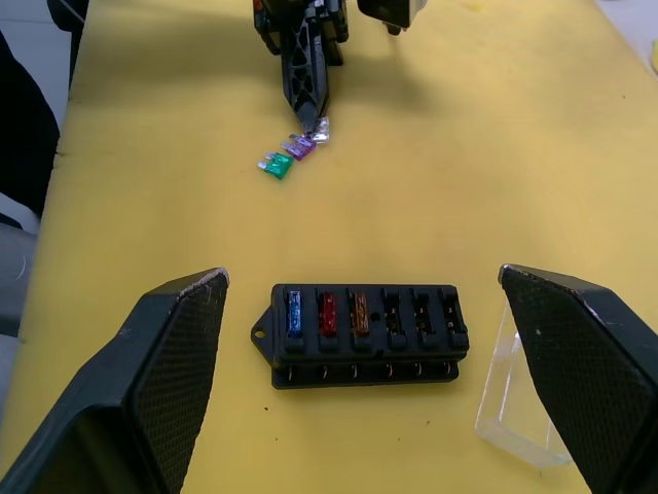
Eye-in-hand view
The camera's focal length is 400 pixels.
Question: Depth estimate for point 387,351, please.
Answer: ~0.180 m

Question: How far from the camera would you say point 366,367 is?
Answer: ~0.189 m

Question: Depth to point 113,342, please.
Answer: ~0.064 m

Question: Find the depth of point 333,390.
Answer: ~0.198 m

Question: i need the depth for point 352,375
Answer: ~0.187 m

Question: How far off is point 408,343 from whoever took this picture?
Answer: ~0.183 m

Question: What's the z-distance of point 287,298 from the camera?
Answer: ~0.184 m

